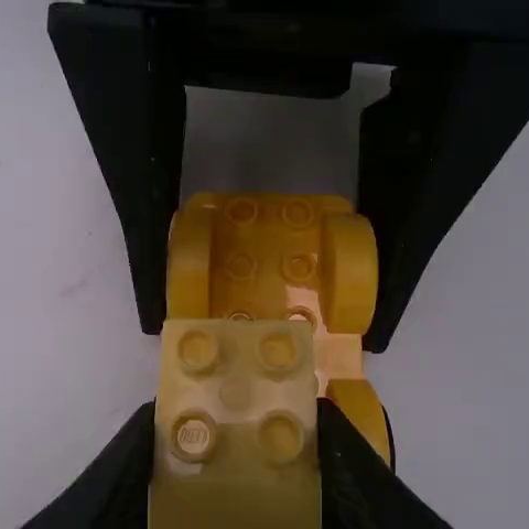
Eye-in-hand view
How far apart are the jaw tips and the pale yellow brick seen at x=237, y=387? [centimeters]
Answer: 1.4 cm
